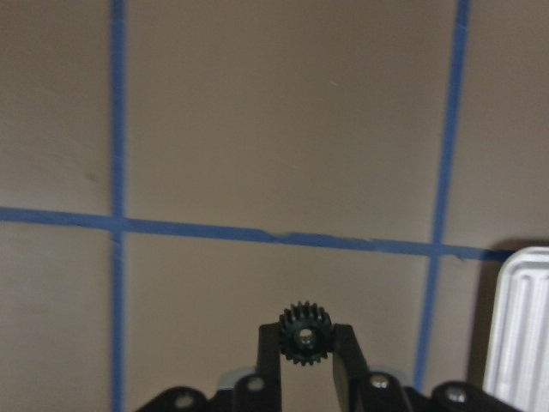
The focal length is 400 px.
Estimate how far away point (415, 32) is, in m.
0.29
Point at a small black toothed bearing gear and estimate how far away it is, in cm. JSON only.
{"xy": [305, 327], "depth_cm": 15.4}
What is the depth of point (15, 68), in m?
0.27
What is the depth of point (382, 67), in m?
0.29
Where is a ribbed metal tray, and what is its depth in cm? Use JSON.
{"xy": [519, 330], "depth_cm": 33.2}
